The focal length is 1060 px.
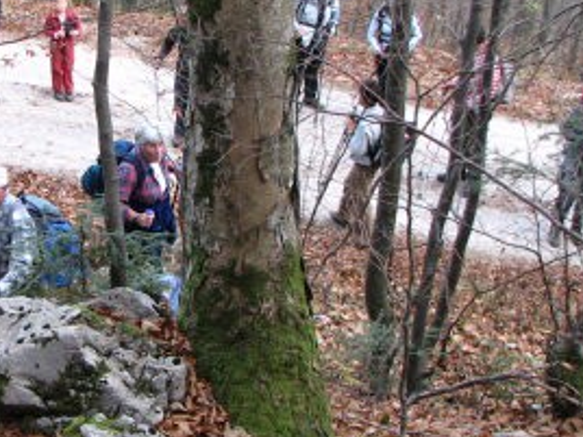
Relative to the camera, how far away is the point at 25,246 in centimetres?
711

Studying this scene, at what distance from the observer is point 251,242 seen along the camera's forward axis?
5.10 meters

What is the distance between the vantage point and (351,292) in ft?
38.4

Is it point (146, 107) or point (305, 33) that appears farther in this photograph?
point (146, 107)

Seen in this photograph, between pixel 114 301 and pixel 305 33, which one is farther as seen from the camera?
pixel 305 33

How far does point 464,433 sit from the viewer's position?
6.82 m

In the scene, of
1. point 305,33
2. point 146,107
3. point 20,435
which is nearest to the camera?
point 20,435

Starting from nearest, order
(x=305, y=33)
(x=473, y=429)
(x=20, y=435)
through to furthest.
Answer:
(x=20, y=435) → (x=473, y=429) → (x=305, y=33)

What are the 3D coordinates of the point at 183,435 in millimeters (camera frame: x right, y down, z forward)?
(-506, 1009, 4969)

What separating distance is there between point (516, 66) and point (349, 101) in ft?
40.1

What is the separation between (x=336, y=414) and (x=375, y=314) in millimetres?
1601

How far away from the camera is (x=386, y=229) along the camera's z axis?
7882 mm

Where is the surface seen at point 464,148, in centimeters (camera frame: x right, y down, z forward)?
(121, -50, 776)

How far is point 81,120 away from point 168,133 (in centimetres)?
164

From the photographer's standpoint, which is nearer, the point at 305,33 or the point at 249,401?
the point at 249,401

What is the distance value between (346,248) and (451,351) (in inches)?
124

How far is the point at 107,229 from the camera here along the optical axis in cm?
716

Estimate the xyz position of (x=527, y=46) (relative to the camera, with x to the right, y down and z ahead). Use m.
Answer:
(1.58, -1.18, 7.41)

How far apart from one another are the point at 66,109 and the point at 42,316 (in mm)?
12297

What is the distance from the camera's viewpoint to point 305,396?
524 cm

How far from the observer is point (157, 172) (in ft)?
27.2

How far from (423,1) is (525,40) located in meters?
16.7

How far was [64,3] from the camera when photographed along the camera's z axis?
15.8 m
